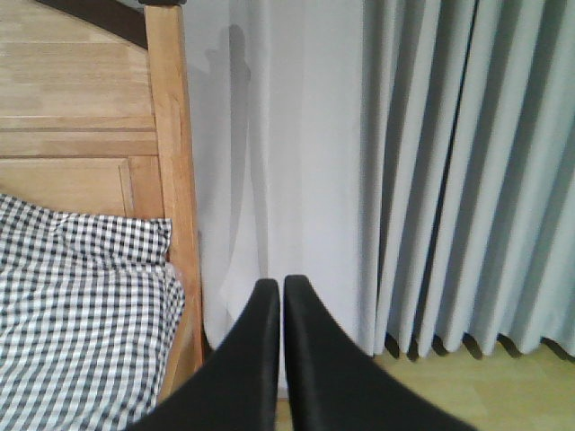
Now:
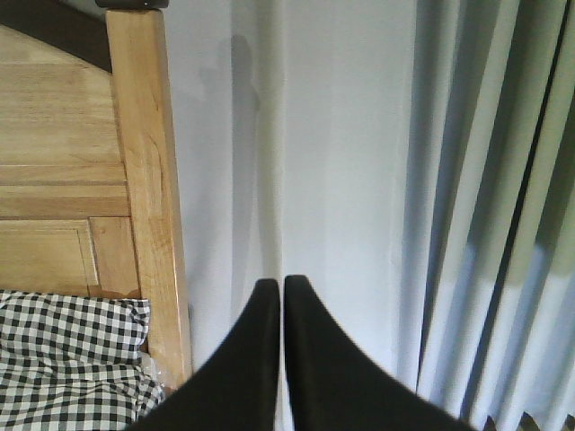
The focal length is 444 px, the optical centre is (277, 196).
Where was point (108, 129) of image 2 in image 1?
[143, 90]
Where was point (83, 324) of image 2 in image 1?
[123, 235]
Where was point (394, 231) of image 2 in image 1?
[352, 172]
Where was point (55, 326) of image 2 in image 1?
[103, 235]
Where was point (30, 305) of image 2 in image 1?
[84, 221]
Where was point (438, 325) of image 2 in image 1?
[391, 254]
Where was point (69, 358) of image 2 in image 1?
[114, 258]
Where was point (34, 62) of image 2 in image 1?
[92, 41]
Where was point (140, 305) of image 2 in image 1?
[164, 223]
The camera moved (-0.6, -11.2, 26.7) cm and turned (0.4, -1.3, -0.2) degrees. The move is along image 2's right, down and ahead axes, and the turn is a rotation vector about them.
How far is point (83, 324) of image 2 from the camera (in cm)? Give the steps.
Same point in image 1: (123, 235)
Lens distortion: small
Corrected for the turn = (123, 235) rotated by (-0.4, 1.3, 0.2) degrees = (134, 237)
Shift in y = 237 - 324 = -87 px
Pixels from centre = 237 - 196 = 41 px
Depth = (focal length * move down - pixels from centre * move ahead) / shift = (444 * (-11.2) - 41 * 26.7) / (-87) = (-4972.8 - 1094.7) / (-87) = -6067.5 / (-87) = 69.7 cm
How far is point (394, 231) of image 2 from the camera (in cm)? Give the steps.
Same point in image 1: (352, 172)
Lens distortion: small
Corrected for the turn = (352, 172) rotated by (-0.4, 1.3, 0.2) degrees = (362, 175)
Shift in y = 175 - 231 = -56 px
Pixels from centre = 175 - 196 = -21 px
Depth = (focal length * move down - pixels from centre * move ahead) / shift = (444 * (-11.2) - (-21) * 26.7) / (-56) = (-4972.8 - (-560.7)) / (-56) = -4412.1 / (-56) = 78.8 cm
